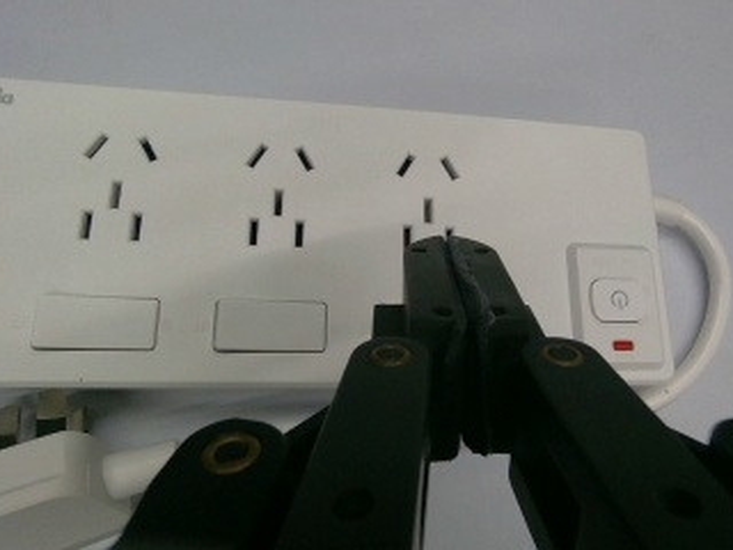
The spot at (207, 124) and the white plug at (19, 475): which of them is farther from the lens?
the spot at (207, 124)
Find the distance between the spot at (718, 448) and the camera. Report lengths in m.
It's roughly 0.057 m from the lens.
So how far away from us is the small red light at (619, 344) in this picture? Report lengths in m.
It's about 0.141 m away.
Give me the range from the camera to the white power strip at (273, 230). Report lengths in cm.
Around 14.4 cm.
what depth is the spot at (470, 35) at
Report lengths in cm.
Approximately 19.1 cm.
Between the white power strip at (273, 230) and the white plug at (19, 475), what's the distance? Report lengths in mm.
Straight line: 81 mm.
